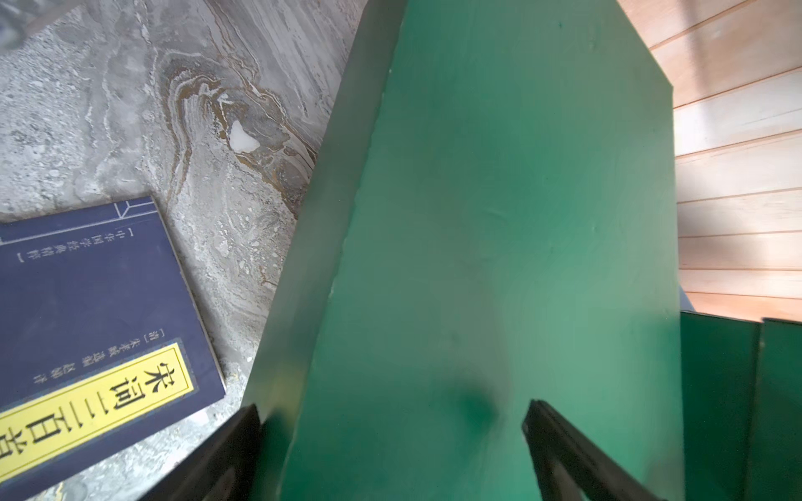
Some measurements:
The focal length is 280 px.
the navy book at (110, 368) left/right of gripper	left
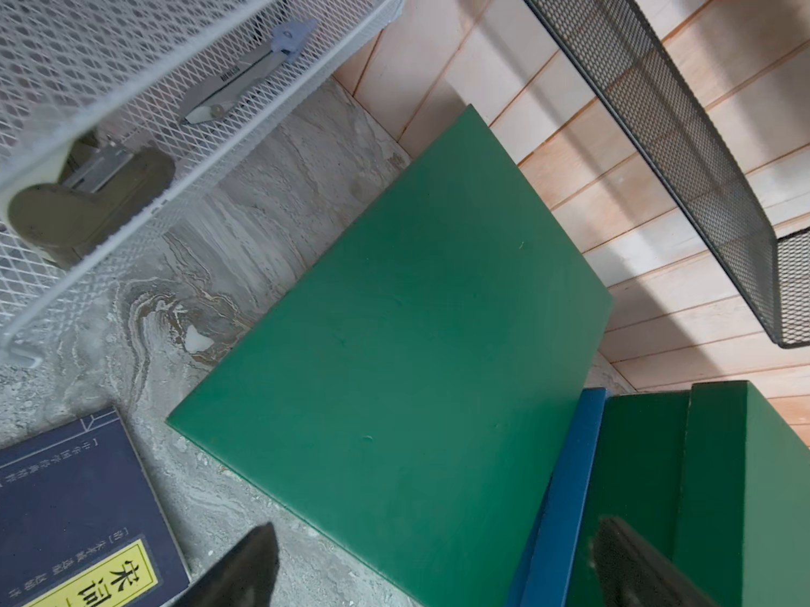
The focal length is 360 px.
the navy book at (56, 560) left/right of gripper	left
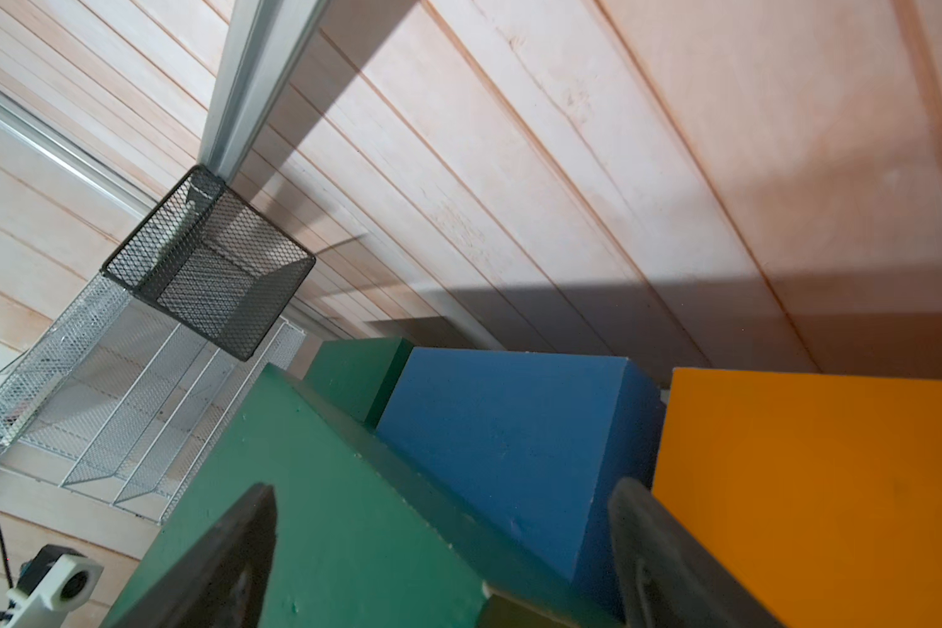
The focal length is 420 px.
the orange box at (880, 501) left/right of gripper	right
